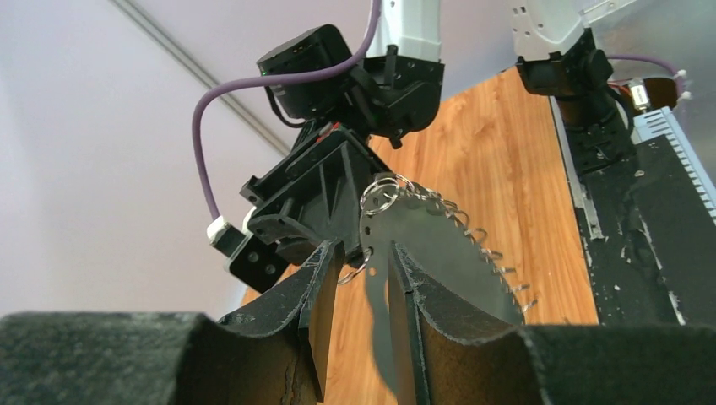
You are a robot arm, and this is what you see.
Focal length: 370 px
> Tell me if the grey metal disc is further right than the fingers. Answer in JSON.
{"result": true}
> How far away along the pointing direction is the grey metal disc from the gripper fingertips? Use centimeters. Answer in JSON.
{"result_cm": 2.1}
